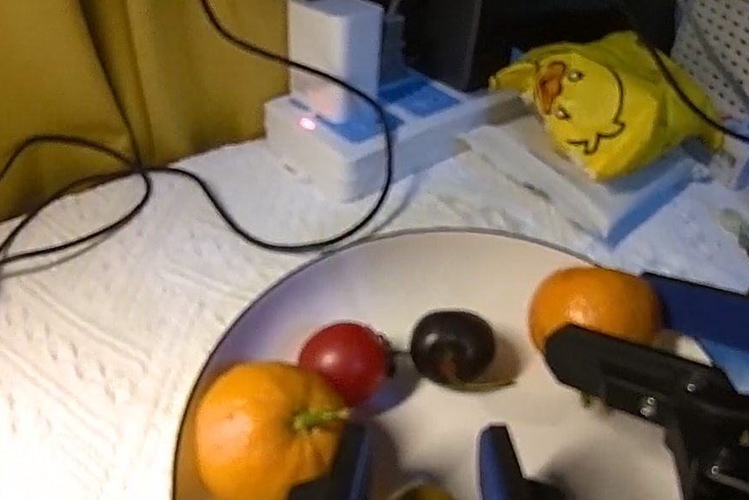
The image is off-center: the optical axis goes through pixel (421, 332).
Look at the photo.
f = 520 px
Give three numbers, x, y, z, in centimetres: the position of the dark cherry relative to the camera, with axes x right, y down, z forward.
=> (0.9, 0.9, 16.2)
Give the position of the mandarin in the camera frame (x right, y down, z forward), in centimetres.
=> (5.2, -0.2, 15.0)
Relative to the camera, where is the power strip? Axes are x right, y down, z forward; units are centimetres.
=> (-3.0, -8.2, 23.3)
